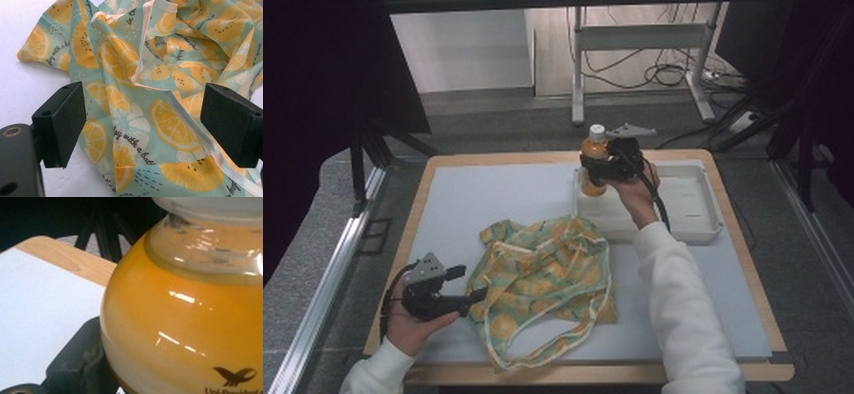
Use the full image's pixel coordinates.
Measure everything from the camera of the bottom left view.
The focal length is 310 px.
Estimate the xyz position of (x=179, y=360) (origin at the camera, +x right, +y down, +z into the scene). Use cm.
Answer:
(0.9, 1.3, 6.0)

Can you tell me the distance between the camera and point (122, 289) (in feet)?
0.238

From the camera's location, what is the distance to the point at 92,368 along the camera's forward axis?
0.244 ft

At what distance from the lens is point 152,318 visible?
0.211ft

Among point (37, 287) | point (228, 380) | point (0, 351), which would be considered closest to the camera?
point (228, 380)

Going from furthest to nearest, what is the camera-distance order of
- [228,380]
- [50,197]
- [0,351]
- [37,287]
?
[50,197] > [37,287] > [0,351] > [228,380]

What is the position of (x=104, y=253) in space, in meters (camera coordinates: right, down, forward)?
(-0.119, -0.203, 1.573)

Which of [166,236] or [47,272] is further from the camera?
[47,272]

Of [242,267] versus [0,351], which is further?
[0,351]

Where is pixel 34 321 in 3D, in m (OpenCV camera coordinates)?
(-0.102, 0.029, 0.358)

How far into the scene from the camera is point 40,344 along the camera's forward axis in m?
0.328

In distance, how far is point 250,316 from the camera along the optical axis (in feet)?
0.187

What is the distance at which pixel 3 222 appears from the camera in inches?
48.51

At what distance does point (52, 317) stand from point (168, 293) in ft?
1.013

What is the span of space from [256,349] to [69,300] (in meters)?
0.334

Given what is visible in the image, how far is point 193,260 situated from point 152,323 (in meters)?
0.015

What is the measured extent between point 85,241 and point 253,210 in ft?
4.842

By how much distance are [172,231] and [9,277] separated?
399 millimetres

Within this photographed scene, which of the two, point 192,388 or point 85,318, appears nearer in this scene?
point 192,388

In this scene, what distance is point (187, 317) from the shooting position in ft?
0.198

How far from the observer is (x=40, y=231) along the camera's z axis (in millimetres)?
1354

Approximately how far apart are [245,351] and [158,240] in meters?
0.031

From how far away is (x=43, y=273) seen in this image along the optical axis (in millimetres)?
430
